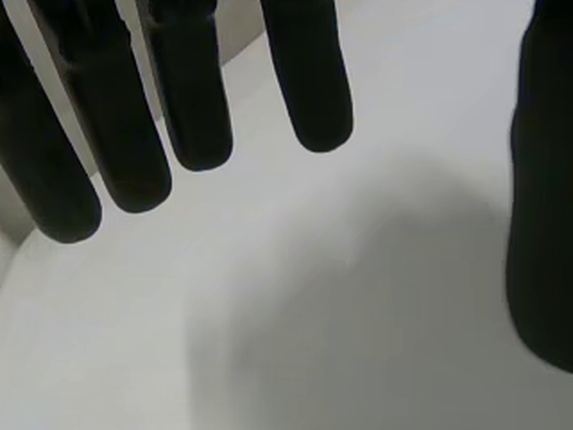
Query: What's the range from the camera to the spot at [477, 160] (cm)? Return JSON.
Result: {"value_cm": 21.2}
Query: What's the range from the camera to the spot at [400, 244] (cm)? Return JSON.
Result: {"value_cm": 20.3}
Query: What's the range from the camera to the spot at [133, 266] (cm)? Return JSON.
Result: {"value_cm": 34.7}
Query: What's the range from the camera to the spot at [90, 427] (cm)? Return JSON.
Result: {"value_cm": 24.3}
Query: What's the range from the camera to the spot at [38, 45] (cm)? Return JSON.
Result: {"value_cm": 56.3}
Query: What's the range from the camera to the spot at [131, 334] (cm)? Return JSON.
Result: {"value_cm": 28.3}
